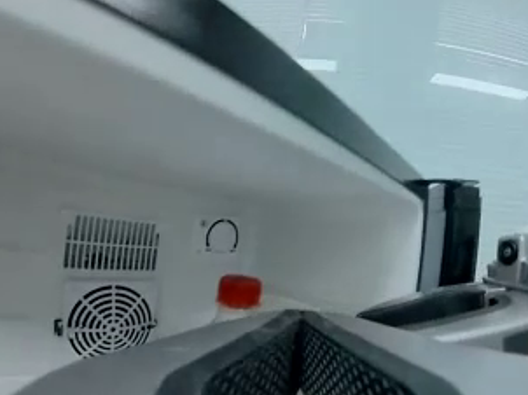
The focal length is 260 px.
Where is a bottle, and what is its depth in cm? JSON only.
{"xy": [238, 292], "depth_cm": 16.3}
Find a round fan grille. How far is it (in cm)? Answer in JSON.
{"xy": [111, 318], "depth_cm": 19.8}
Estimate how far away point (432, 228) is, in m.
0.231
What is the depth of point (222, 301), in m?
0.163
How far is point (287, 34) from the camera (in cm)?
73.5
